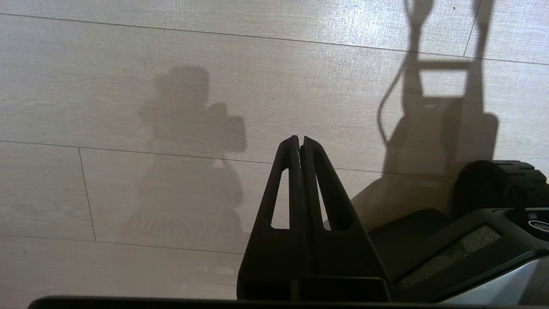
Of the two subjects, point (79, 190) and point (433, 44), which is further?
point (79, 190)

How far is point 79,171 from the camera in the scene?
488 millimetres

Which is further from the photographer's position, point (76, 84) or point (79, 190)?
point (79, 190)

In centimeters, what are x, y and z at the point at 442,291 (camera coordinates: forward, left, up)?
(27.5, -16.6, -13.4)

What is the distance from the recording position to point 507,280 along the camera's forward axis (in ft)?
0.82

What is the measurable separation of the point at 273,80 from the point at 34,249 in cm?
58.6

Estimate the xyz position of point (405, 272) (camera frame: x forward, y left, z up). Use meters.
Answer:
(0.324, -0.151, -0.135)

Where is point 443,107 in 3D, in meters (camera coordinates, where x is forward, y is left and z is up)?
(0.441, -0.266, 0.077)

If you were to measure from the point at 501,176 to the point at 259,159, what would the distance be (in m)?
0.35

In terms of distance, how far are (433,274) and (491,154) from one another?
29.3 centimetres

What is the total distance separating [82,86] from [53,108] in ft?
0.21

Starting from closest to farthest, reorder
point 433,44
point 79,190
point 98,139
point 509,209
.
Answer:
point 509,209 → point 433,44 → point 98,139 → point 79,190

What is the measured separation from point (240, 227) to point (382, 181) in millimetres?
271

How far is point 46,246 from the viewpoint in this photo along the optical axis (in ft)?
1.81

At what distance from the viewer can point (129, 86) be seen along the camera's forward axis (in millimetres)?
431

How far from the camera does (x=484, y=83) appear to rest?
0.43 metres

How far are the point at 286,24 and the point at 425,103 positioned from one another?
0.25m

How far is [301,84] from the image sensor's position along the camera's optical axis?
429 mm

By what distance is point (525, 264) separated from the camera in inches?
9.60

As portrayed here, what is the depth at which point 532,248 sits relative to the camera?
0.806 ft

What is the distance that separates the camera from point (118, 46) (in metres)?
0.41

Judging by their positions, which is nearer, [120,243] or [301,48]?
[301,48]

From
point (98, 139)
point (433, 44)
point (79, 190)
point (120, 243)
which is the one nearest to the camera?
point (433, 44)
